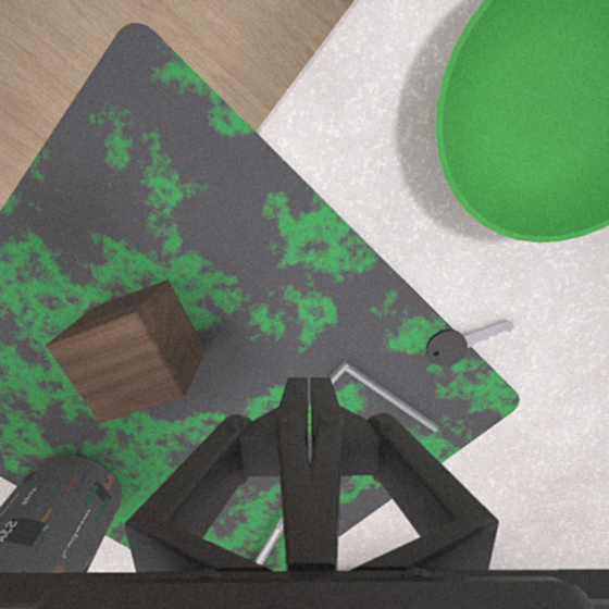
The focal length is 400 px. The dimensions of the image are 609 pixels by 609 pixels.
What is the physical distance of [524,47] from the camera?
0.185 m

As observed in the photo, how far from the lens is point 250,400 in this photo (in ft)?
0.857

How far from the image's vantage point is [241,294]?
233 mm

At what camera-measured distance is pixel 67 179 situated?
0.208 m

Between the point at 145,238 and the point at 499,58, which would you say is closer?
the point at 499,58

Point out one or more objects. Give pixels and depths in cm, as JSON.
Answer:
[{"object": "hex key", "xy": [382, 393], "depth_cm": 25.5}, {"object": "can", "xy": [58, 516], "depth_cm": 23.3}, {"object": "bowl", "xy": [530, 119], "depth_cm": 19.6}, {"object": "cube", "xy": [131, 352], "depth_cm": 19.0}]

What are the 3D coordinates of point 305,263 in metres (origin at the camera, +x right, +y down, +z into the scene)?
(0.000, -0.023, 0.226)

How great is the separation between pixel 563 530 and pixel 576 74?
0.322 metres

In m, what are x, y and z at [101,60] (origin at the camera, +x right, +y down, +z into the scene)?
(-0.096, -0.116, 0.187)

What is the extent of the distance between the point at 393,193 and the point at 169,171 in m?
0.119

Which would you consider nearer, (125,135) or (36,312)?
(125,135)

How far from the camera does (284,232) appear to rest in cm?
21.9

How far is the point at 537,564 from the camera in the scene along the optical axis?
1.074ft

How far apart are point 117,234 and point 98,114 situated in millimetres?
60

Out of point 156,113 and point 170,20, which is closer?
point 156,113

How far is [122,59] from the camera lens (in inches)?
7.37

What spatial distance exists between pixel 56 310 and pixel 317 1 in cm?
101.9

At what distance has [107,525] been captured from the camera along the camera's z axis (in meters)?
0.264
